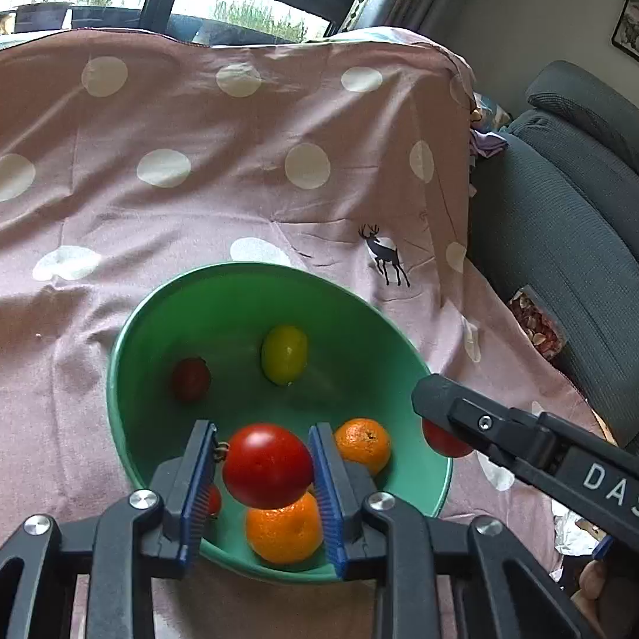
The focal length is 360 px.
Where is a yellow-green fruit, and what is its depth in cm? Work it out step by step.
Position in the image: (285, 354)
Endpoints: (284, 325), (284, 385)
Size in the image = 385 − 325 = 60 px
Actual size ≈ 4.6 cm
Distance = focal length × actual size ÷ size in the image = 360 × 4.6 ÷ 60 = 27.6 cm
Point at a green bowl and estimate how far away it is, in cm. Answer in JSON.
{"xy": [149, 335], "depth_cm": 20.6}
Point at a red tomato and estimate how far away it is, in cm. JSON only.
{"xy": [267, 466], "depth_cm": 10.3}
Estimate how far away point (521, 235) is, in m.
0.528
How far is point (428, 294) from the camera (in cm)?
48.0
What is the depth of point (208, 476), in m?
0.099
